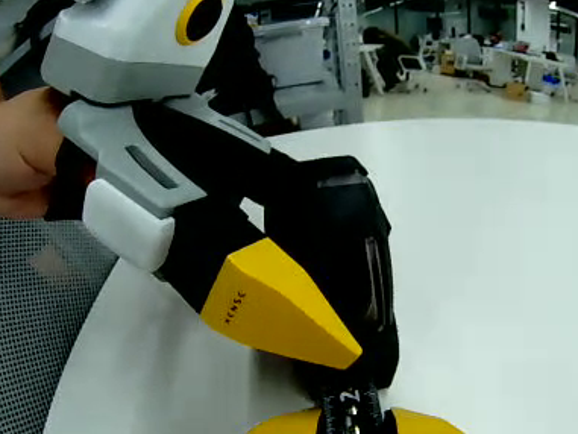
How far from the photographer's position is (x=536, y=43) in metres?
3.648

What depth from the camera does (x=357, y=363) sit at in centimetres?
12.0

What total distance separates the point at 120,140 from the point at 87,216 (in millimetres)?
30

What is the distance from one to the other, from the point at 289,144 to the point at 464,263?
12.63 inches

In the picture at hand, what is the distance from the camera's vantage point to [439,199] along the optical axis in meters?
0.255

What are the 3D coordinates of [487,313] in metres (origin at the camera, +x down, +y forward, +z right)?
(0.053, 0.147, 0.108)

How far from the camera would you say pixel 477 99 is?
319.0 centimetres

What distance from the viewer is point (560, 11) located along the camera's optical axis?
3.140m

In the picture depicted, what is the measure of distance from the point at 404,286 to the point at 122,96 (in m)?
0.178

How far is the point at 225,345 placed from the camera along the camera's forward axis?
175mm

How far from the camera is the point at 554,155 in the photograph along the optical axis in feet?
0.983

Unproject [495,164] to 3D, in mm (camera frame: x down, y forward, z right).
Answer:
(-63, 297, 221)

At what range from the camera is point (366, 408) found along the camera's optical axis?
0.110 metres

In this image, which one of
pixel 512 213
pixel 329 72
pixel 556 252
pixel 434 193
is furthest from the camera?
pixel 329 72

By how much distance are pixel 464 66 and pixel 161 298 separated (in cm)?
508.6

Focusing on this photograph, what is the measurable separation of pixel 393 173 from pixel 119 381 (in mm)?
299

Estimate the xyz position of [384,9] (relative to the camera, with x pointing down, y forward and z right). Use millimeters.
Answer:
(-3806, 4774, 1483)

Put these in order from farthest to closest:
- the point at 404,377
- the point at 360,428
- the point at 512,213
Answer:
1. the point at 512,213
2. the point at 404,377
3. the point at 360,428

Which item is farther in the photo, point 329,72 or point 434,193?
point 329,72

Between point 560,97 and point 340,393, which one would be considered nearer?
point 340,393

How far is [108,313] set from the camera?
219mm

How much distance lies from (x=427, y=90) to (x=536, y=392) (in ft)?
13.973

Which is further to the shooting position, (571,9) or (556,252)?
(571,9)
